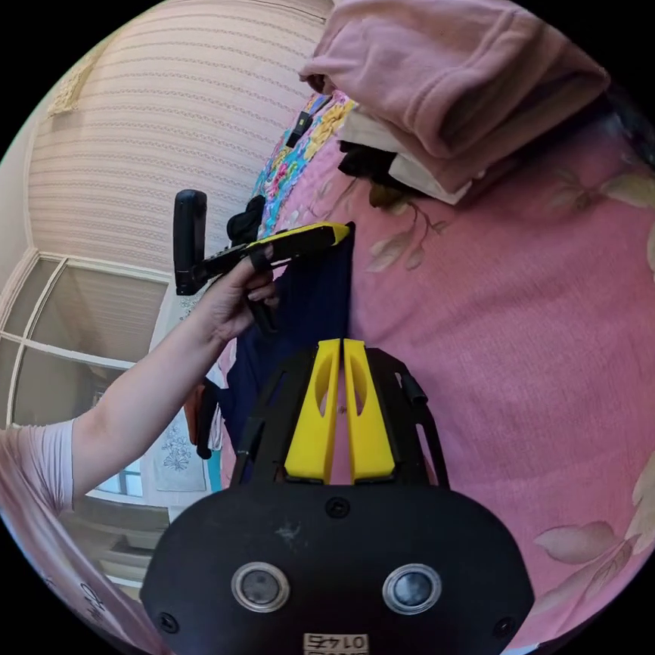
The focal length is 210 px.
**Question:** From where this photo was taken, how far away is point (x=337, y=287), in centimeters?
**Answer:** 21.9

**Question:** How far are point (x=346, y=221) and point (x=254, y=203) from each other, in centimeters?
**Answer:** 70.7

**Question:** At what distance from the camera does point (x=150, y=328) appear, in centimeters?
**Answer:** 144.1

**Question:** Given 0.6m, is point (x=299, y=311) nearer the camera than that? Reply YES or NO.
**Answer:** YES

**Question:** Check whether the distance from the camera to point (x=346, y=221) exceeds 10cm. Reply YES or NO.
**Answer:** YES

